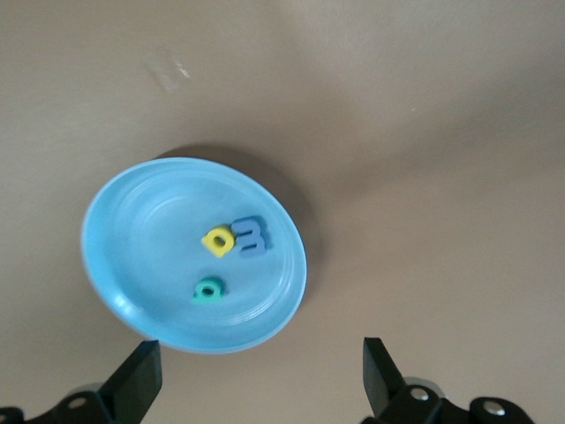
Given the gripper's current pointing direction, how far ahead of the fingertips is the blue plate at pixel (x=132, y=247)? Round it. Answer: 16 cm
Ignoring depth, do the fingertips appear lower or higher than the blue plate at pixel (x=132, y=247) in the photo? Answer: lower
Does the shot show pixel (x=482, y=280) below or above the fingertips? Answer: above
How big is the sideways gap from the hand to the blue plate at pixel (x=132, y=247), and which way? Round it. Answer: 13 cm to the left
